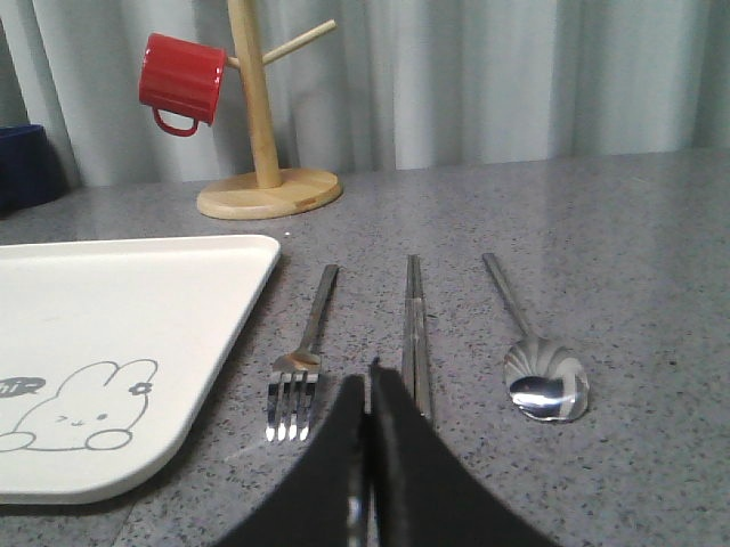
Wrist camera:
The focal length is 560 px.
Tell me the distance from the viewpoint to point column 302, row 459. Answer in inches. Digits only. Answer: 3
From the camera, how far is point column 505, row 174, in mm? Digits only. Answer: 603
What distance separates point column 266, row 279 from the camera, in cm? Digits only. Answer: 38
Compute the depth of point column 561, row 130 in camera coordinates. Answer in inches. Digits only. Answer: 25
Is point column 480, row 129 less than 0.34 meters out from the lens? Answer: no
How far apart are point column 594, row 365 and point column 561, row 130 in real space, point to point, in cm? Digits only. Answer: 42
